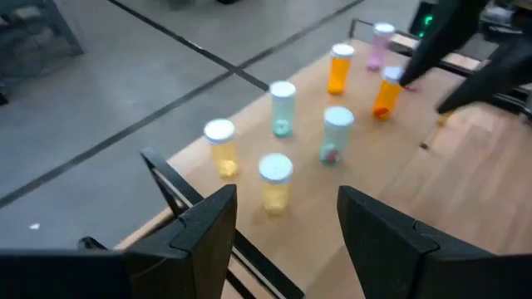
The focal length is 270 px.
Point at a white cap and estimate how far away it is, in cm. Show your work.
Pixel: (276, 167)
Opposite edges: (259, 168), (293, 168)
Span in pixels = 293 − 259 = 34 px
Physical span ≈ 2.6 cm
Depth = focal length × physical span ÷ span in pixels = 270 × 2.6 ÷ 34 = 20.6 cm
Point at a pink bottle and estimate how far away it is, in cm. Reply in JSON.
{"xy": [383, 28], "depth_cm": 37.2}
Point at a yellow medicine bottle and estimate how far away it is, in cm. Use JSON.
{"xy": [219, 129], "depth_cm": 24.0}
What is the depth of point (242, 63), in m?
2.260
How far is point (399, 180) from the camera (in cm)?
44.9
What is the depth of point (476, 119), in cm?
54.3
